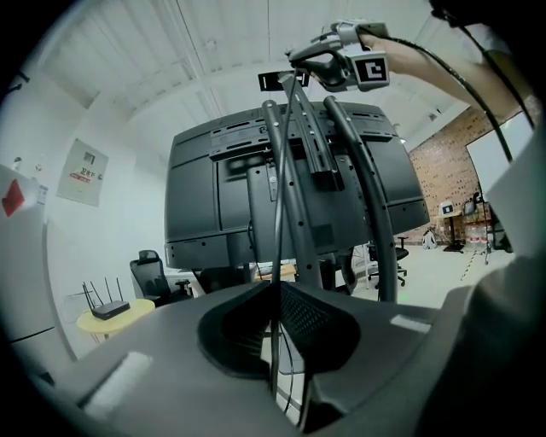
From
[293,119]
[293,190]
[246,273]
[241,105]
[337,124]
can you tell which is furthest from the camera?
[241,105]

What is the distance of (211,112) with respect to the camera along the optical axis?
4.661ft

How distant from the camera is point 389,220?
244 millimetres

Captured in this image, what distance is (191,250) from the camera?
385mm

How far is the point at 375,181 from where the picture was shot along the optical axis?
25.9cm

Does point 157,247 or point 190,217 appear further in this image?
point 157,247

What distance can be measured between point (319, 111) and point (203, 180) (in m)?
0.491

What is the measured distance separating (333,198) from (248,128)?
35.1 centimetres

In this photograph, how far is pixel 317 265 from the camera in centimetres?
25.3

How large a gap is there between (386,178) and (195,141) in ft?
2.682

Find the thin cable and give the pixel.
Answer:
(276, 256)

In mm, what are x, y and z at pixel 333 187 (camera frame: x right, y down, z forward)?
(191, -95, 367)

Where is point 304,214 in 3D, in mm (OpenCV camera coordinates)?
(69, -7, 265)

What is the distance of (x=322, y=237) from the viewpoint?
1.145 ft

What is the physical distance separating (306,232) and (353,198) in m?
0.228

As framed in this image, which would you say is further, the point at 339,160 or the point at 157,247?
the point at 157,247

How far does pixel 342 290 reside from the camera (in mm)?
1098

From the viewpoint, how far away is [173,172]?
470 millimetres
